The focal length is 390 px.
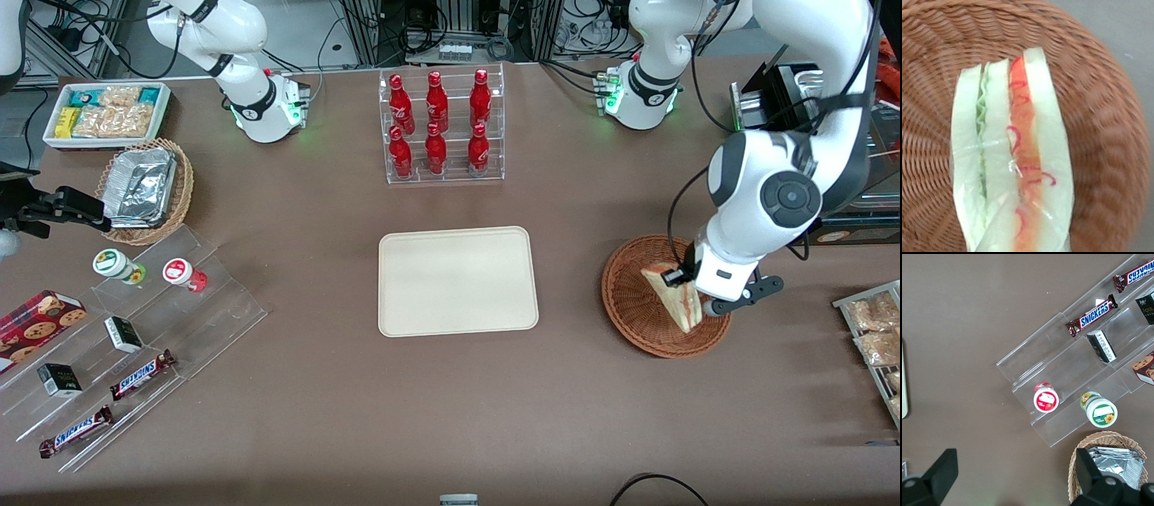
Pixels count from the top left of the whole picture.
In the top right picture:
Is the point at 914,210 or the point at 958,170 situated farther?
the point at 914,210

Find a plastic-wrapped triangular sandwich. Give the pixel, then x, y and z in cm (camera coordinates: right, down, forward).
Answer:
[1010, 185], at (-0.6, 2.3, 14.8)

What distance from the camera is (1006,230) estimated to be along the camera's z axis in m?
0.137

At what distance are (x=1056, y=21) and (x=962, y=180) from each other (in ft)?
0.617

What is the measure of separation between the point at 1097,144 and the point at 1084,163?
0.022 m

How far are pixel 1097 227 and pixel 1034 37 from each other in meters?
0.175

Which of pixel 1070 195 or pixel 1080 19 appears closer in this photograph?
pixel 1070 195

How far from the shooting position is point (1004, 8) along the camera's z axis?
305 millimetres

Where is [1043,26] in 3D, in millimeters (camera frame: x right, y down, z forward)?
(12, -78, 311)

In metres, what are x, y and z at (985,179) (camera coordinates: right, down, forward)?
(-0.016, 0.021, 0.152)

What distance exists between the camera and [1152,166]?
367 millimetres

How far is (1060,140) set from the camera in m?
0.158

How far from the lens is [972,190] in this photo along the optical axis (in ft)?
0.493

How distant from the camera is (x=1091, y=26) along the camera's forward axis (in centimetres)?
35.6

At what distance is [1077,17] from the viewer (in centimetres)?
35.6

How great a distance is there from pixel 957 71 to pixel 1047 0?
0.104 metres

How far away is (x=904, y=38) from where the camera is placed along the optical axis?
0.338 m
